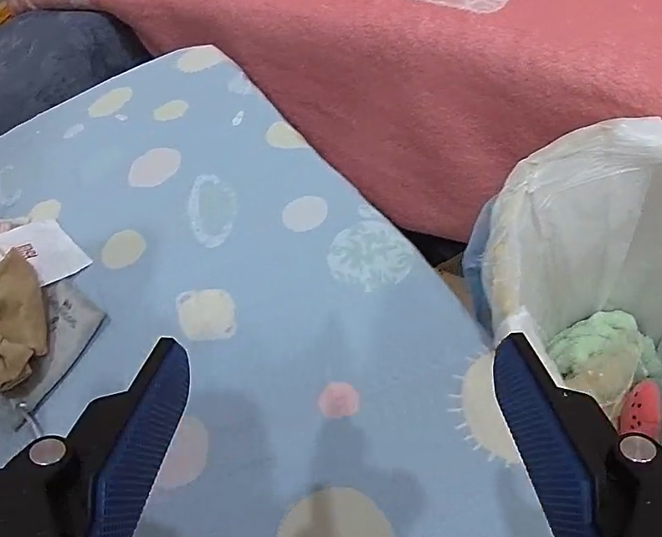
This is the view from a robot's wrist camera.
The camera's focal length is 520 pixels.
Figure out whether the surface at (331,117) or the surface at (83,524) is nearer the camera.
The surface at (83,524).
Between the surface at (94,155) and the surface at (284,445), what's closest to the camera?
The surface at (284,445).
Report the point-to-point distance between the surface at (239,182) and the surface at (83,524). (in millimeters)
304 millimetres.
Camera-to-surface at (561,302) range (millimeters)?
400 millimetres.
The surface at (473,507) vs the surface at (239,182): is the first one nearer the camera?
Yes.
